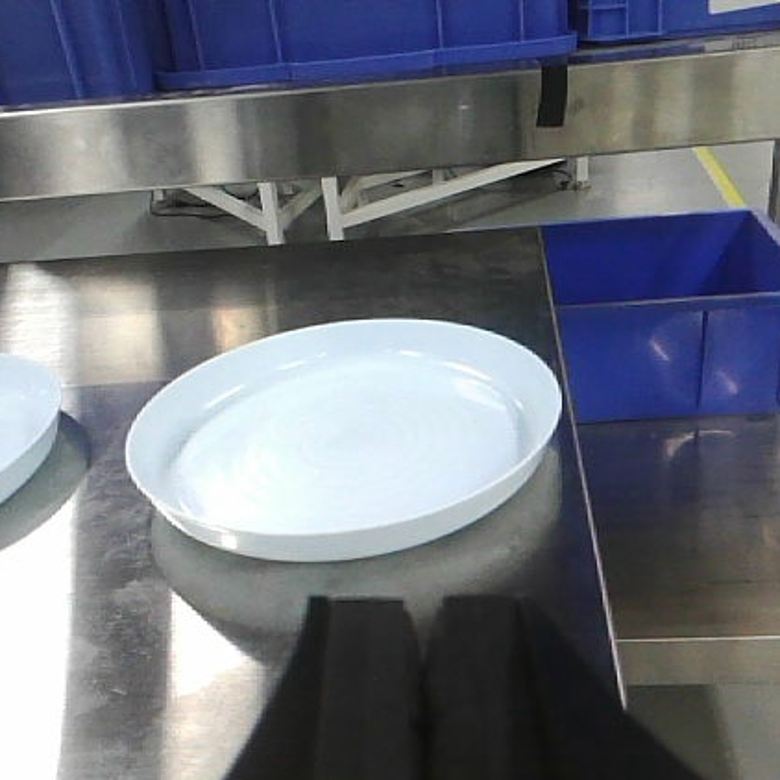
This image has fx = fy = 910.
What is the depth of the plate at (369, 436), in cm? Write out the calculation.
Actual size ≈ 17.4 cm
Opposite edges: (131, 476), (561, 404)
Size in the image = √((561 − 131)² + (476 − 404)²) = 436 px
Depth = focal length × actual size / size in the image = 910 × 17.4 / 436 = 36.3 cm
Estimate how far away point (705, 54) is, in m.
0.564
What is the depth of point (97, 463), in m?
0.408
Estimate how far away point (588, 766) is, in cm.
8.0
